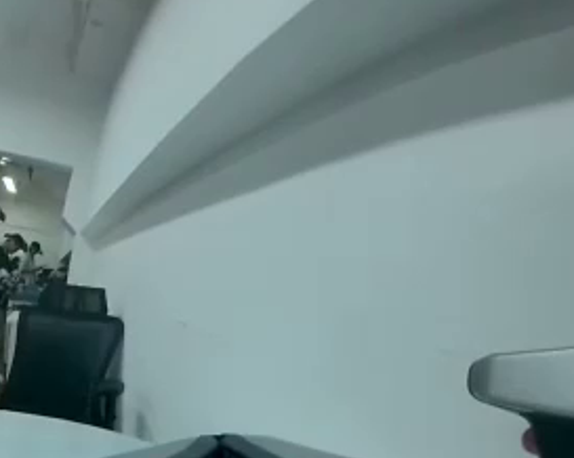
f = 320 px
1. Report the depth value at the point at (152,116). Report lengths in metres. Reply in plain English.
The point at (152,116) is at a depth of 0.977 metres.
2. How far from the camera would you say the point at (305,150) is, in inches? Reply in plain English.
Looking through the camera, the point at (305,150) is about 24.8 inches away.
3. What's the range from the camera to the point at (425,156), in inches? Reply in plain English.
The distance from the camera to the point at (425,156) is 17.4 inches.
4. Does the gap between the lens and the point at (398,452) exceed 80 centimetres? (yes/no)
no
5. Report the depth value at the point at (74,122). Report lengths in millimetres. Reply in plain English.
Relative to the camera, the point at (74,122) sits at a depth of 2583 millimetres.
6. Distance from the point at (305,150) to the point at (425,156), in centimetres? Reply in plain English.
The vector from the point at (425,156) to the point at (305,150) has a length of 24.7 centimetres.
